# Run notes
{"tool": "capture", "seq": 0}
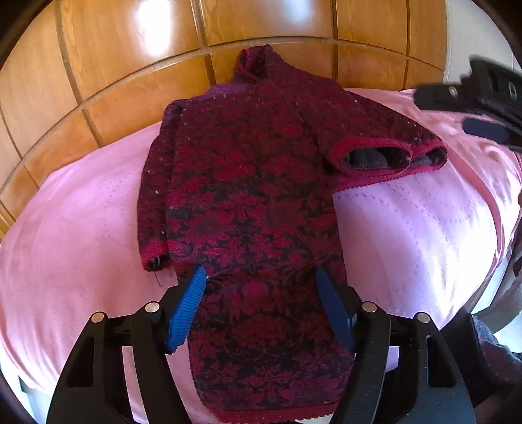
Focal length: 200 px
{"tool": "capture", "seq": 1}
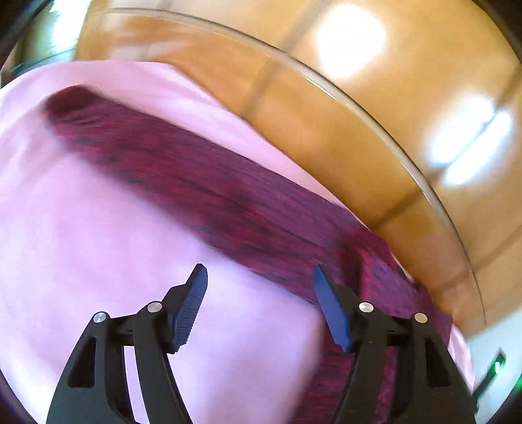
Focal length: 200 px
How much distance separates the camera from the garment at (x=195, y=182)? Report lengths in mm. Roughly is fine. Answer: 184
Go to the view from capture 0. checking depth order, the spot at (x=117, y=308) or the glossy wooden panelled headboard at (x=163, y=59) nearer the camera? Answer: spot at (x=117, y=308)
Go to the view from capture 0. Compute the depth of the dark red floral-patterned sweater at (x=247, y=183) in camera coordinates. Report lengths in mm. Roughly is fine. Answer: 148
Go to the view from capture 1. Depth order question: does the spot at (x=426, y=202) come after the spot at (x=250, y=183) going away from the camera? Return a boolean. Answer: True
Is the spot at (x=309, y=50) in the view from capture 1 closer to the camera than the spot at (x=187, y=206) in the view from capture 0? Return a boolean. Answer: False
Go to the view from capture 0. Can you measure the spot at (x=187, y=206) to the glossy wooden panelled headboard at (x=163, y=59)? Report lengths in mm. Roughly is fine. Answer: 481
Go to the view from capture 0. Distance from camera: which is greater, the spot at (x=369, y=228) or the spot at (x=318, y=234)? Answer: spot at (x=369, y=228)
